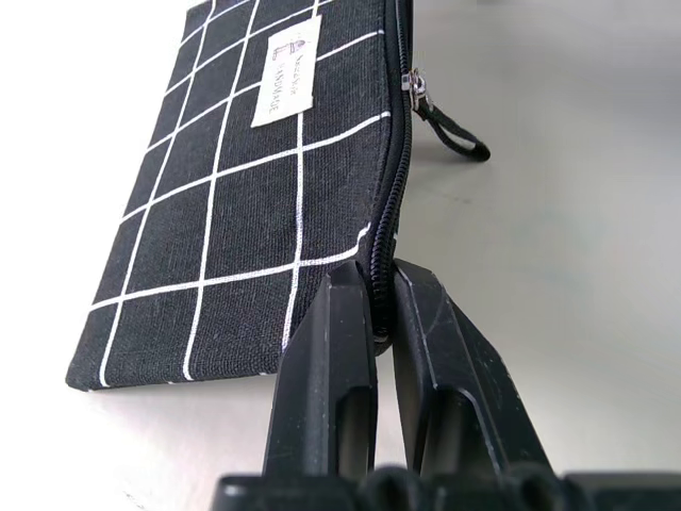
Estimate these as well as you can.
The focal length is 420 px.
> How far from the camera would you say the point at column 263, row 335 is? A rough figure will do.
Somewhere near 12 cm.
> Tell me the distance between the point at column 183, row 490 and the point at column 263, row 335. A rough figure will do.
Roughly 7 cm.
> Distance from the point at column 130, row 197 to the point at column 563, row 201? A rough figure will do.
It's about 20 cm.
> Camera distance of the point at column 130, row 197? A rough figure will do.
Approximately 19 cm.
